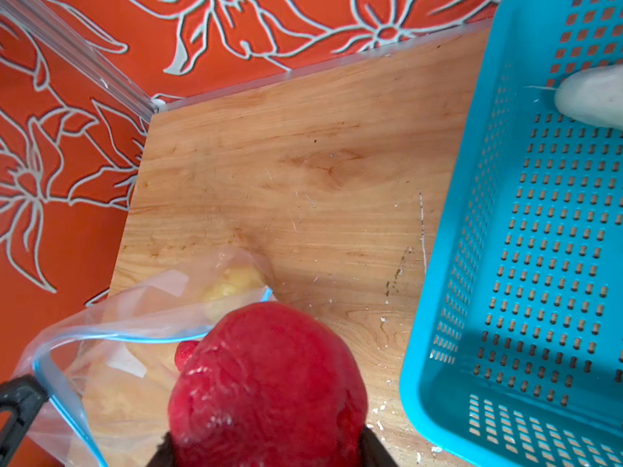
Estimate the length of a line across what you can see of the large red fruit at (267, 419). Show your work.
True size ≈ 5.1 cm
Endpoints: (172, 436), (367, 402)
Apparent size = sqrt((367 - 172)^2 + (436 - 402)^2) = 198 px
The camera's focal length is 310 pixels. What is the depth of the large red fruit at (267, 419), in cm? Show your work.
Distance from the camera = focal length * true size / apparent size = 310 * 5.1 / 198 = 8.0 cm
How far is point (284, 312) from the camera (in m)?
0.091
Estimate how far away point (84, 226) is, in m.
0.615
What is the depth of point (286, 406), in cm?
7.4
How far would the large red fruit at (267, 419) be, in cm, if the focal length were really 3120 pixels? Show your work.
Distance from the camera = focal length * true size / apparent size = 3120 * 5.1 / 198 = 80.4 cm
